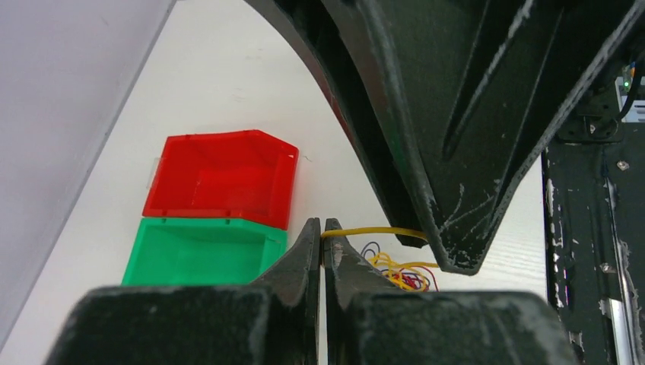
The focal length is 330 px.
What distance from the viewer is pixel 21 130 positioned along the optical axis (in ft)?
1.626

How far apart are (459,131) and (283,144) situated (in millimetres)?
387

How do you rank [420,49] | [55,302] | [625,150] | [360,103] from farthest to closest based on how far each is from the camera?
[55,302] > [625,150] > [360,103] > [420,49]

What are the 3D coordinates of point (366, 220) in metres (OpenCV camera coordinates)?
(0.051, 0.049, 0.428)

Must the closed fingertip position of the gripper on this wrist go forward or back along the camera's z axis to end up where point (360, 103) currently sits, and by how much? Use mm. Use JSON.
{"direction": "back", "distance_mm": 48}

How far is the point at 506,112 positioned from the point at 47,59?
0.689 m

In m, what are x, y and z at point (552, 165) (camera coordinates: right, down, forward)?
(0.277, -0.022, 0.402)

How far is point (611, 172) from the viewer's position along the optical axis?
38.2cm

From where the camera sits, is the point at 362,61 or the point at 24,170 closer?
the point at 362,61

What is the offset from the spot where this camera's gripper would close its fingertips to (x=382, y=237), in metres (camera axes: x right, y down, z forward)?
(0.072, 0.050, 0.266)

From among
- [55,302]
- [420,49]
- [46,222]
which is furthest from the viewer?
[46,222]

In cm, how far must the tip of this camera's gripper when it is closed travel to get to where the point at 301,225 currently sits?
30.1

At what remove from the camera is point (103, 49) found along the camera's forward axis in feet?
1.996

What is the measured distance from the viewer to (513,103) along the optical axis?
75 mm

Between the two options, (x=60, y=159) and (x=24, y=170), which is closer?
(x=24, y=170)

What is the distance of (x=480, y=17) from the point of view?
6.8 centimetres

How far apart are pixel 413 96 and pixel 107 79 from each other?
729 millimetres

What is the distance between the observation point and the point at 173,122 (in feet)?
1.901

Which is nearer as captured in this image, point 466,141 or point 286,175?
point 466,141

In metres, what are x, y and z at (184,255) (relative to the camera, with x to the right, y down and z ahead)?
(-0.203, 0.103, 0.464)

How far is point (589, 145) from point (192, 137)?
1.681 feet

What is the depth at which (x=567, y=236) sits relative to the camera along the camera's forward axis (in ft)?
1.206

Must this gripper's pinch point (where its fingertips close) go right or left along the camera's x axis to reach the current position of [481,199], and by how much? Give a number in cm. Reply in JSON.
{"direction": "right", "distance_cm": 3.9}

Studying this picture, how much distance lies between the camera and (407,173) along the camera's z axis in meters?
0.077

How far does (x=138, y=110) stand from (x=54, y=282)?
0.318 meters

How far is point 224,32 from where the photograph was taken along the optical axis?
0.648m

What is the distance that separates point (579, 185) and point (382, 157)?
395 millimetres
